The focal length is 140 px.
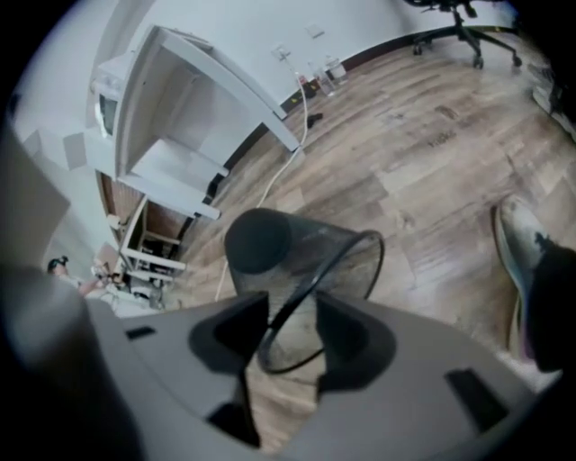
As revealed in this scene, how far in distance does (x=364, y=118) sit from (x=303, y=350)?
75.3 cm

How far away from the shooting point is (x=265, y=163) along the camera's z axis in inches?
28.68

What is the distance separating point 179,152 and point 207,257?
0.952 metres

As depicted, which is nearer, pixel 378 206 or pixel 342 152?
pixel 378 206

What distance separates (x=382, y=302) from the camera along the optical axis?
21.1 centimetres

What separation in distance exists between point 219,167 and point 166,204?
992mm

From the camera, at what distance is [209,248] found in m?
0.891

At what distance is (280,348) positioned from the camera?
0.999ft

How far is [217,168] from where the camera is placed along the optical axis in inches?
44.24

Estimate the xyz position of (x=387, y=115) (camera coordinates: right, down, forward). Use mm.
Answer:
(327, -376, 320)

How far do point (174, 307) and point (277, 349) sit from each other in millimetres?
1727

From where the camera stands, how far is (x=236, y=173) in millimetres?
1041

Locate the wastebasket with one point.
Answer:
(337, 257)

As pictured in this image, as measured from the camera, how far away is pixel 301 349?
269 mm

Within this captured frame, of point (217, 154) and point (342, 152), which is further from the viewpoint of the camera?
point (217, 154)

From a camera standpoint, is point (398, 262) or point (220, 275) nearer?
point (398, 262)

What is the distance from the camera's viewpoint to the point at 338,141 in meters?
0.425

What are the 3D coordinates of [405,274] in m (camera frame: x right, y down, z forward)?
(0.217, 0.090, 0.202)
